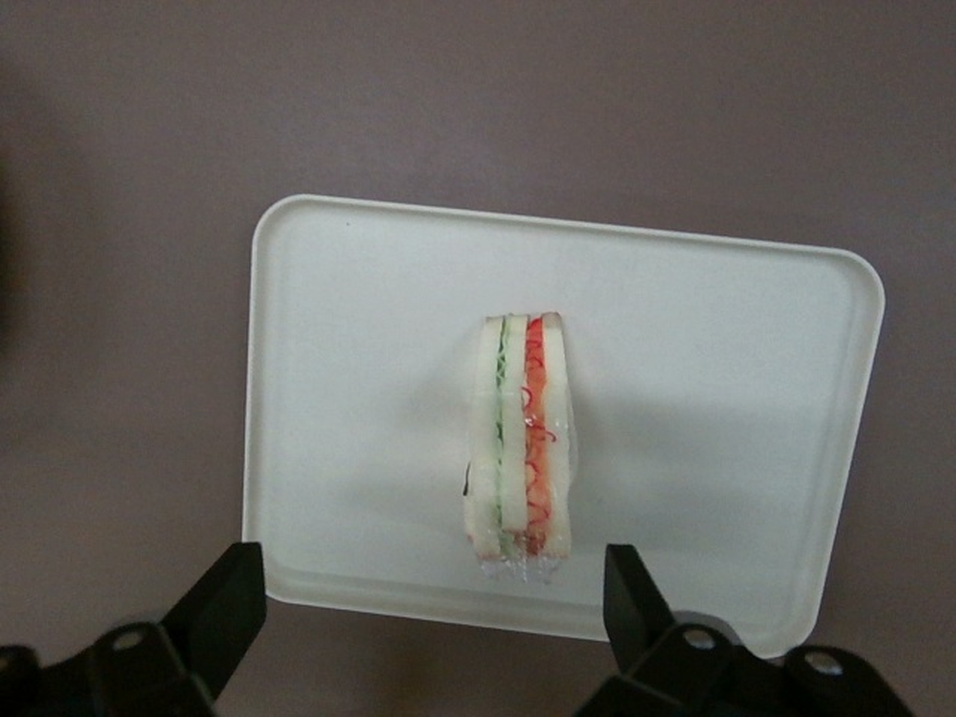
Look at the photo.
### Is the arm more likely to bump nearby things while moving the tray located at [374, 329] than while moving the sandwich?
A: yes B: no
A: yes

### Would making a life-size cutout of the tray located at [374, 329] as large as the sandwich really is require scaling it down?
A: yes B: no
A: yes

